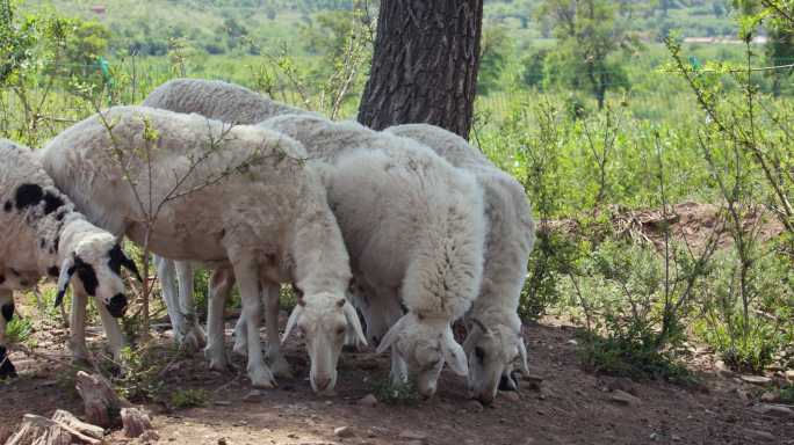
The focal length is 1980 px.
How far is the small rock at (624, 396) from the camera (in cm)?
1254.7
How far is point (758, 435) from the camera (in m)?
12.016
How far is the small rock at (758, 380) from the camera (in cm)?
1417.2
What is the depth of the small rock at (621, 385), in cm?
1305.5
